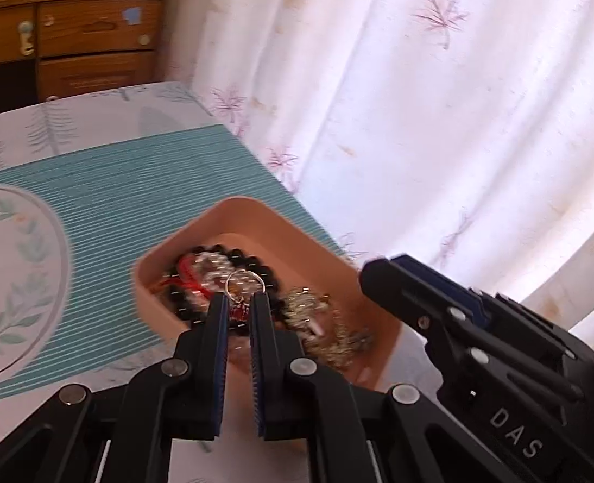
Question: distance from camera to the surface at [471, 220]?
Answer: 34.1 cm from the camera.

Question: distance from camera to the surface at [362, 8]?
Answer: 41.0 cm from the camera.

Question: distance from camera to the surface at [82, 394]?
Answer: 5.9 cm from the camera.

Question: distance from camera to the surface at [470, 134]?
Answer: 33.2 cm from the camera.

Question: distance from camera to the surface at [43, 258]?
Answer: 21.3 cm from the camera.

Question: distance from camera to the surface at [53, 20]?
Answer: 50.8 cm from the camera.

